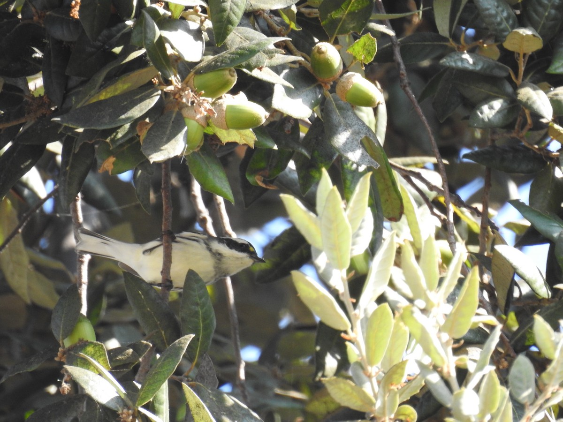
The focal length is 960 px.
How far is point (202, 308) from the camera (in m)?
0.637
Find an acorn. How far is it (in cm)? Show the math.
Location: (237, 113)
Endpoints: (211, 116), (267, 115)
Size in pixels = sqrt((267 - 211)^2 + (116 - 115)^2) = 56 px
Actual size: about 3.3 cm
Distance = focal length * actual size / size in pixels = 960 * 3.3 / 56 = 56.6 cm
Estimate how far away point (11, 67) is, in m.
0.662
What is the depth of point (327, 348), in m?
0.804
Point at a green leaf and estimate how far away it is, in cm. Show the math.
Location: (112, 110)
Endpoints: (53, 120), (159, 96)
Size in pixels = sqrt((159 - 53)^2 + (120 - 96)^2) = 109 px
Actual size: about 6.3 cm
Distance = focal length * actual size / size in pixels = 960 * 6.3 / 109 = 55.5 cm
